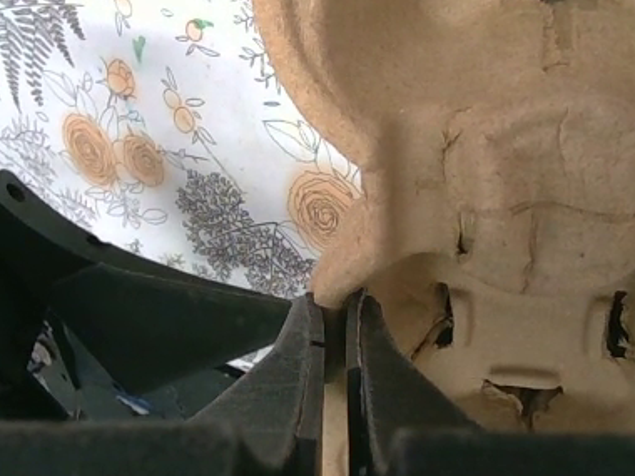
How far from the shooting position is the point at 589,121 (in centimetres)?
11.0

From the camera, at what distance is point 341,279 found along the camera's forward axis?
0.130 meters

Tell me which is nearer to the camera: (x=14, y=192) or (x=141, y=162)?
(x=14, y=192)

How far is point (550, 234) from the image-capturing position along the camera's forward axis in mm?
121

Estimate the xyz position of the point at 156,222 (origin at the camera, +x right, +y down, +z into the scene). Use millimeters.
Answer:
(-80, -8, 333)

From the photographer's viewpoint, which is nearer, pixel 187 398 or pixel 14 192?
pixel 14 192

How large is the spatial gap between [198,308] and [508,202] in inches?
5.97

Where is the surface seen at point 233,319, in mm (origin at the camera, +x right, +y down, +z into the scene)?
(-31, 31, 248)

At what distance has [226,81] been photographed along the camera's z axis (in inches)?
10.12

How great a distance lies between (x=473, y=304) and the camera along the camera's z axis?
5.64 inches

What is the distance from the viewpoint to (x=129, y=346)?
250 millimetres

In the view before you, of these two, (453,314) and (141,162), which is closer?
(453,314)

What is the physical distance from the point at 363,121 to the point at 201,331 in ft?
0.507

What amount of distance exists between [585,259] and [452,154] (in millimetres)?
33

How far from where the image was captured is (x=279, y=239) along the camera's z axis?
11.16 inches

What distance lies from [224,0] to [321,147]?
0.064m

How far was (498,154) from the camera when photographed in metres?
0.113

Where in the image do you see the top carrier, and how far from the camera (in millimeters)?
(563, 154), 113 millimeters
